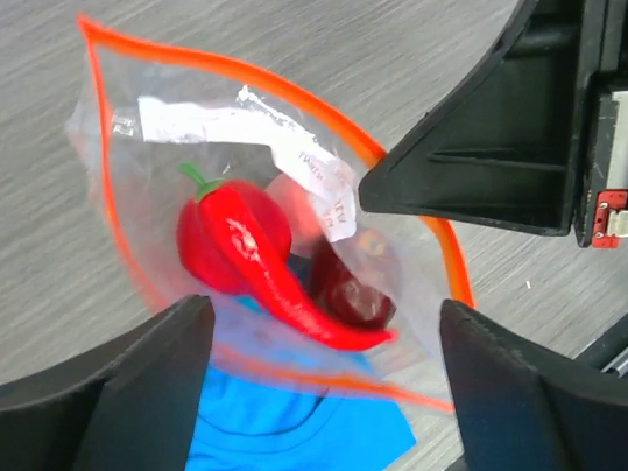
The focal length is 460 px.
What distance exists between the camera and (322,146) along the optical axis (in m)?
0.19

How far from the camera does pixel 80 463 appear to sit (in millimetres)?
71

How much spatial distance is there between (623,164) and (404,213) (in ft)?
0.26

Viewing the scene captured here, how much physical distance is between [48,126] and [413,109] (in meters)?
0.31

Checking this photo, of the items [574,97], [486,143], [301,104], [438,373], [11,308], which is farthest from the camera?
[438,373]

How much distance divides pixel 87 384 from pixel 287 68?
372mm

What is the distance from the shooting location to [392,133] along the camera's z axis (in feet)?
1.39

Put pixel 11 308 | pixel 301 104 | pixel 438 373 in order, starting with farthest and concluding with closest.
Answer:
pixel 438 373 > pixel 11 308 > pixel 301 104

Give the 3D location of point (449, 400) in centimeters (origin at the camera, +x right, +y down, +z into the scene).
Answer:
(12.9, 15.8, 42.7)

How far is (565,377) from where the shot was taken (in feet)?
0.26

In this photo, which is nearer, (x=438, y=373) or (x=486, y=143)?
(x=486, y=143)

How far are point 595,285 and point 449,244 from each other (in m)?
0.37

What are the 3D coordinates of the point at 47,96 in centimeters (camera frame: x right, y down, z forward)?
(-20.9, -10.9, 36.8)

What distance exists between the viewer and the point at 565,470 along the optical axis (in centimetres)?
6.7

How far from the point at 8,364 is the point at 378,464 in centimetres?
31.2

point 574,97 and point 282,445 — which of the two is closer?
point 574,97

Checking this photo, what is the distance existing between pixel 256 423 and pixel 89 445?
32.3 cm

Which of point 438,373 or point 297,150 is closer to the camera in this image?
point 297,150

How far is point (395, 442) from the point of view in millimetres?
401

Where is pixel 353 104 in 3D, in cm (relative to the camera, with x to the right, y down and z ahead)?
(3.6, -11.9, 41.7)

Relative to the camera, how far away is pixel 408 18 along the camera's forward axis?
43.1 cm

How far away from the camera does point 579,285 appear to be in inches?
18.11

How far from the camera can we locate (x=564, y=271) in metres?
0.46
